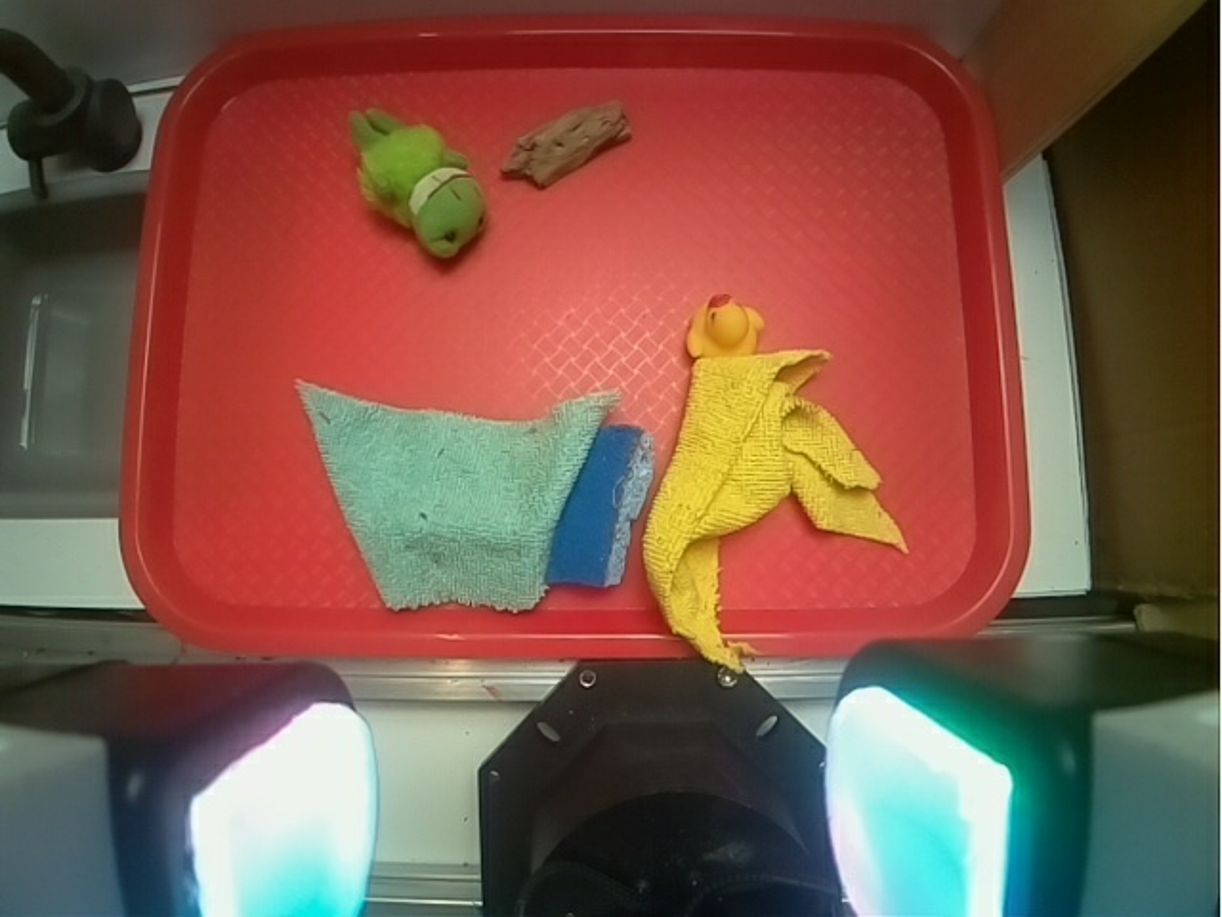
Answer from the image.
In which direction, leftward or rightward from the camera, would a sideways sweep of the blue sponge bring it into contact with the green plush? leftward
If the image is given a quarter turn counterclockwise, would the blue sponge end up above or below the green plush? above
